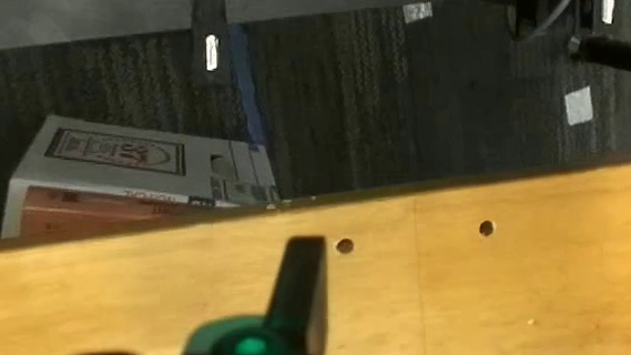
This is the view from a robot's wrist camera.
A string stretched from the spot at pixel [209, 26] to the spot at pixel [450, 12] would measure 881 millimetres.
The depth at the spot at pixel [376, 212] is 435 millimetres.
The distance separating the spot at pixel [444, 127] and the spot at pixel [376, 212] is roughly 909 millimetres.
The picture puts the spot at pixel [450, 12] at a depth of 1258 millimetres.
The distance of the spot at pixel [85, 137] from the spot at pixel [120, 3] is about 754 millimetres.
